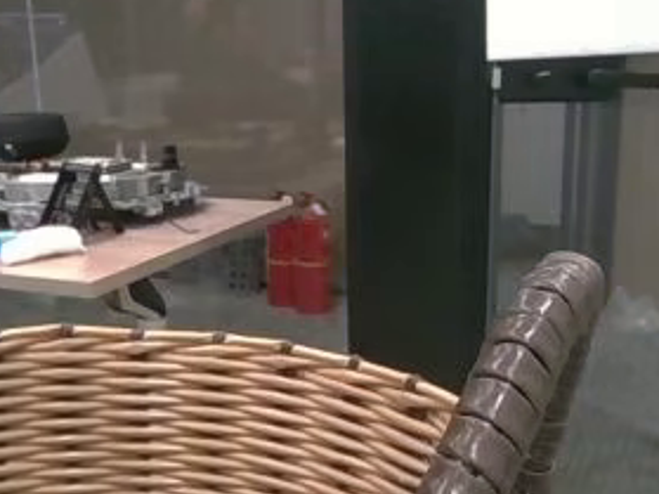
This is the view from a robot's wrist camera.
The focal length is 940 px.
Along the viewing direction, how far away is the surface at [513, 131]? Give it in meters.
1.388 meters
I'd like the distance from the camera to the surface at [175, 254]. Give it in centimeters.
151.9 centimeters
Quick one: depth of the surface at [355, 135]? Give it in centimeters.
186.9 centimeters
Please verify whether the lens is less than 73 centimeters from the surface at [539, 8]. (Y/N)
N
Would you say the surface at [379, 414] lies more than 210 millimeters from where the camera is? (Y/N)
Y
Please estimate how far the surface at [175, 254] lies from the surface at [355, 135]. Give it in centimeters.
51.5 centimeters
